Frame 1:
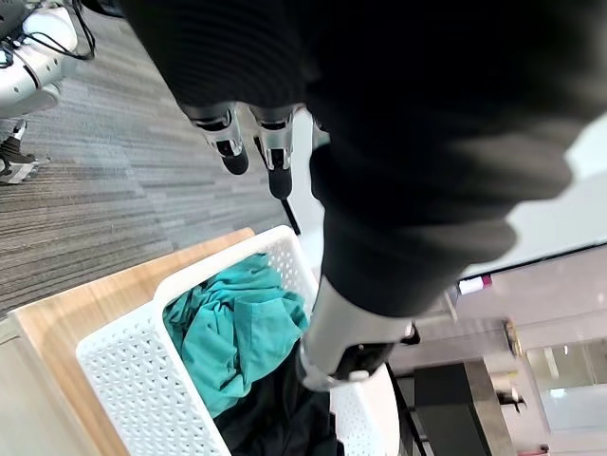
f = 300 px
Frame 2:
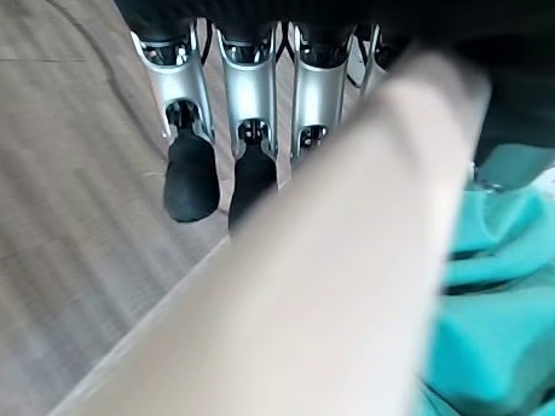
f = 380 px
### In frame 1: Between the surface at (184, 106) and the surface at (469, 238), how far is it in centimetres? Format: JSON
{"answer_cm": 8}

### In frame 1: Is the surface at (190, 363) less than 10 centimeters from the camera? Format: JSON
{"answer": false}

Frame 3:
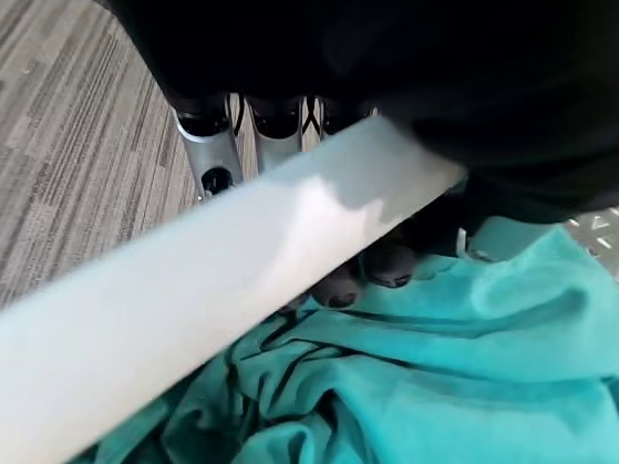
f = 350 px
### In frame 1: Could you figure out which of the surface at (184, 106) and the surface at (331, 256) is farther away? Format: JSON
{"answer": "surface at (184, 106)"}

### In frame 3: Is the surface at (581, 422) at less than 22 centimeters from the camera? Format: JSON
{"answer": true}

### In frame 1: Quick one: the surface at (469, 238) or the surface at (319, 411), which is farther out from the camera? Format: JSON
{"answer": "surface at (319, 411)"}

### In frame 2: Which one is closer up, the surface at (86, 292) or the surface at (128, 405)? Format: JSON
{"answer": "surface at (128, 405)"}

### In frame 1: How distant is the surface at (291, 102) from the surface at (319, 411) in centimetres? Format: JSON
{"answer_cm": 41}

